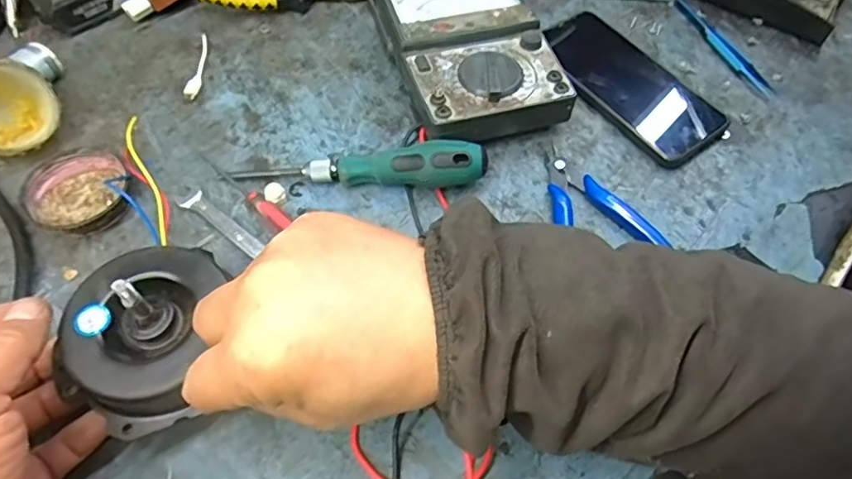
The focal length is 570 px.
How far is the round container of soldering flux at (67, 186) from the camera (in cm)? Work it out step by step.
Edges: (19, 201), (123, 201)
True size ≈ 6.8 cm
Size in the image = 123 - 19 = 104 px
Distance from the camera = focal length · true size / size in the image = 570 · 6.8 / 104 = 37.3 cm
